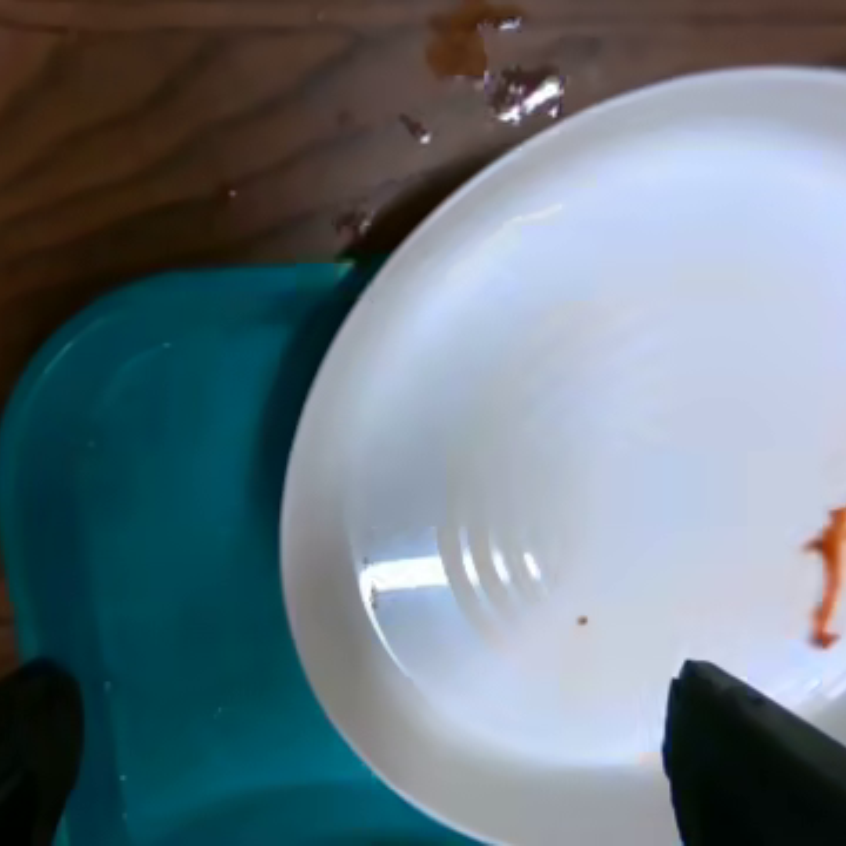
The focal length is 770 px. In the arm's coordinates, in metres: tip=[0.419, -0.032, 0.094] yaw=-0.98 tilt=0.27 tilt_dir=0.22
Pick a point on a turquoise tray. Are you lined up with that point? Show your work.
Turquoise tray: at (139, 471)
Where the gripper would land: (334, 498)
Error right in the picture ~ -0.046 m
Error up in the picture ~ 0.005 m
Picture right, in the arm's axes = (cos(yaw), sin(yaw)) = (cos(-0.98), sin(-0.98)) = (0.557, -0.830)
Picture up, in the arm's axes = (-sin(yaw), cos(yaw)) = (0.830, 0.557)
Move = error right * picture right + error up * picture up = -0.046 * (0.557, -0.830) + 0.005 * (0.830, 0.557) = (-0.021, 0.041) m
Target = tip + move = (0.419, -0.032) + (-0.021, 0.041) = (0.398, 0.009) m
Distance to move = sqrt((-0.021)**2 + 0.041**2) = 0.046 m
Lined up (within 0.02 m)? 0.046 >= 0.02, so no
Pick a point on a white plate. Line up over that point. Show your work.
White plate: at (680, 374)
Where the gripper would land: (334, 498)
Error right in the picture ~ 0.084 m
Error up in the picture ~ 0.029 m
Picture right, in the arm's axes = (cos(yaw), sin(yaw)) = (cos(-0.98), sin(-0.98)) = (0.557, -0.830)
Picture up, in the arm's axes = (-sin(yaw), cos(yaw)) = (0.830, 0.557)
Move = error right * picture right + error up * picture up = 0.084 * (0.557, -0.830) + 0.029 * (0.830, 0.557) = (0.071, -0.054) m
Target = tip + move = (0.419, -0.032) + (0.071, -0.054) = (0.490, -0.086) m
Distance to move = sqrt(0.071**2 + (-0.054)**2) = 0.089 m
Lined up before moving (within 0.02 m)? 0.089 >= 0.02, so no
